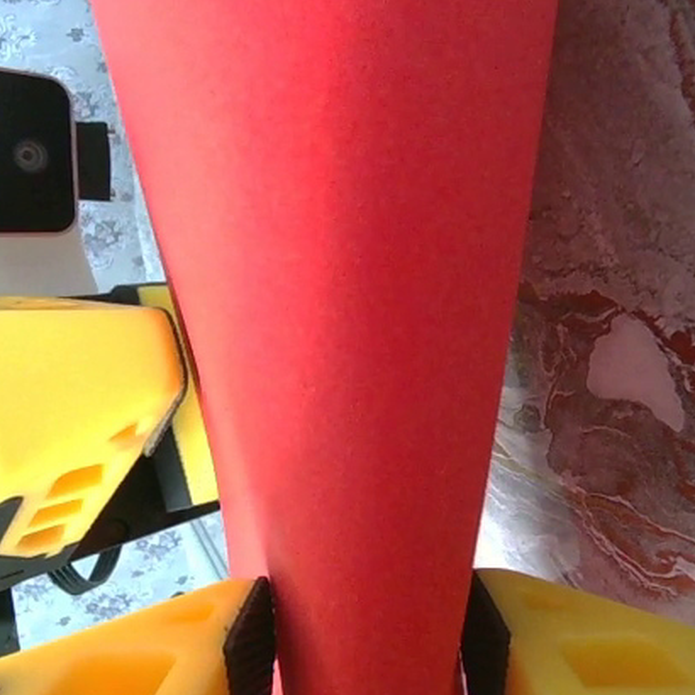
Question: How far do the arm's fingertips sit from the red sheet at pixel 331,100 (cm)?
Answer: 6.6 cm in a straight line.

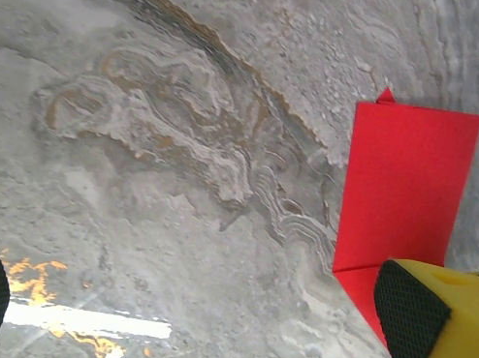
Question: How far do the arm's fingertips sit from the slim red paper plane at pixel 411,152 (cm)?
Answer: 19.7 cm in a straight line.

